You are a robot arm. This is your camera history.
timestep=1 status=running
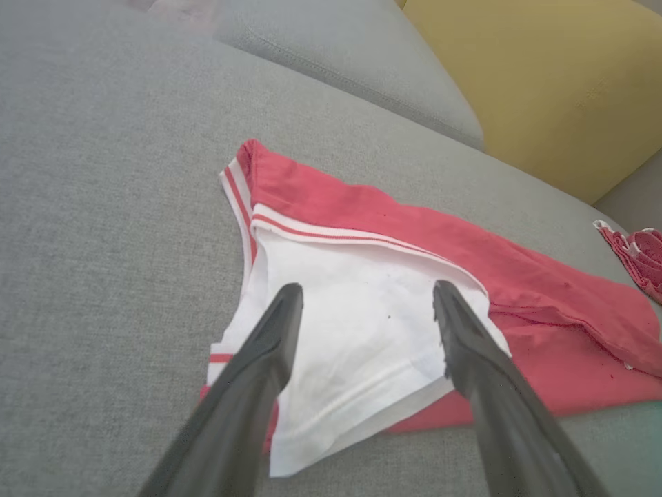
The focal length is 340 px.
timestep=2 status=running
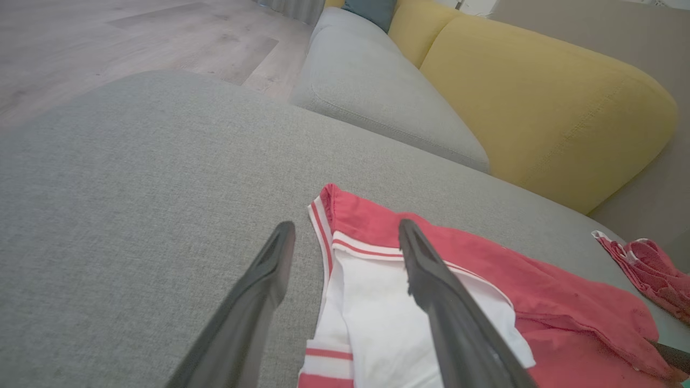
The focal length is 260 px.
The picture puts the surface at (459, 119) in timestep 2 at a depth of 33 inches.
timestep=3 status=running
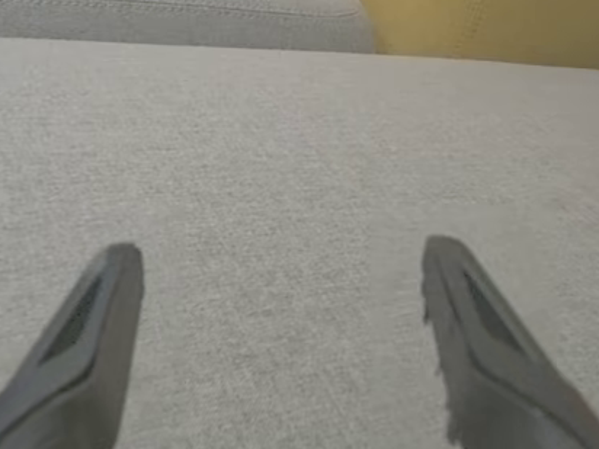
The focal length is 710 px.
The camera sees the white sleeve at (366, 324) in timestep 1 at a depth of 7 inches.
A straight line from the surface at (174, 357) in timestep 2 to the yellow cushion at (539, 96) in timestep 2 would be 36 inches long.
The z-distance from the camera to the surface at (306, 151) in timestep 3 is 12 inches.
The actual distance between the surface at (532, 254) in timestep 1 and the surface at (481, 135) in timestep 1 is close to 20 inches.
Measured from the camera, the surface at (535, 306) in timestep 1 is 9 inches away.
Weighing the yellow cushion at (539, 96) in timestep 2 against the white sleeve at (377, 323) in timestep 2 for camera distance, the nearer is the white sleeve.
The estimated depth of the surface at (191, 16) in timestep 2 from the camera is 69 inches.
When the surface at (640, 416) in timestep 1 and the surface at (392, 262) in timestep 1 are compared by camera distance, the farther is the surface at (640, 416) in timestep 1.
